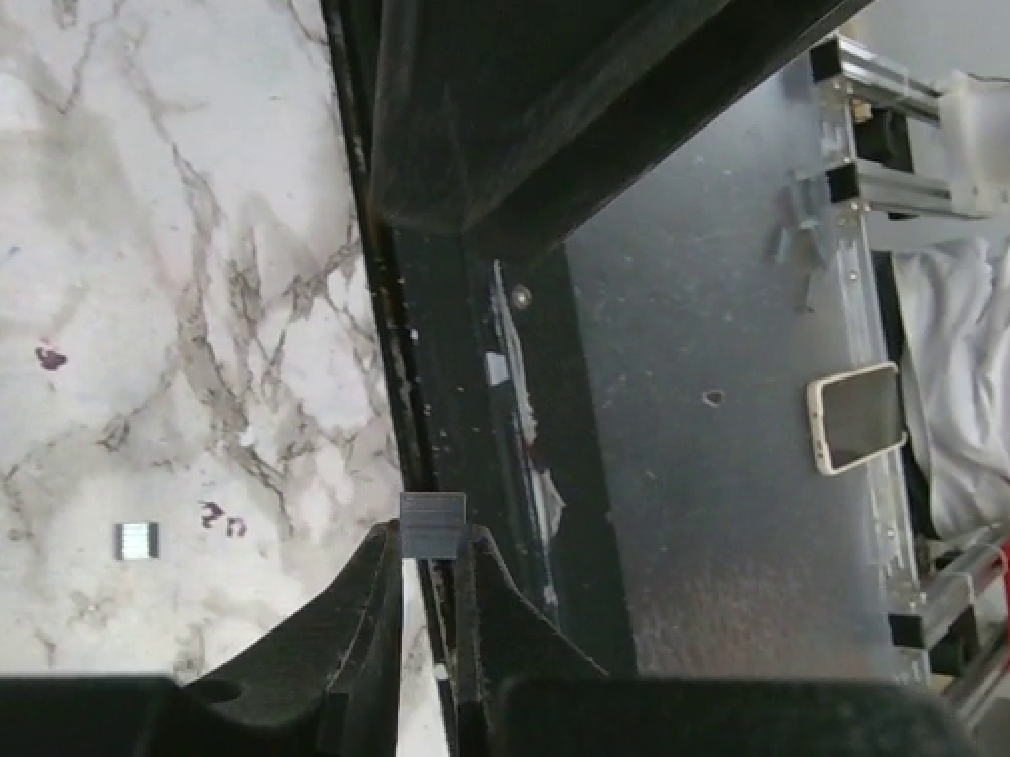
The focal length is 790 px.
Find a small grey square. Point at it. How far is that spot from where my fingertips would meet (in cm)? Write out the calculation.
Where the fingertips would meet: pixel (432, 545), depth ≈ 14.9 cm
Small grey square: pixel (432, 517), depth ≈ 14.5 cm
Ahead = object depth - fingertip depth = 14.5 - 14.9 = -0.4 cm
Right of the fingertips ≈ 0.0 cm
Down from the fingertips ≈ -0.6 cm
Total distance = √(ahead² + right² + down²) = √((-0.4)² + 0.0² + (-0.6)²) = 0.7 cm
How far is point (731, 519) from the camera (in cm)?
55.3
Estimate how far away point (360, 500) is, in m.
0.35
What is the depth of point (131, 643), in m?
0.28
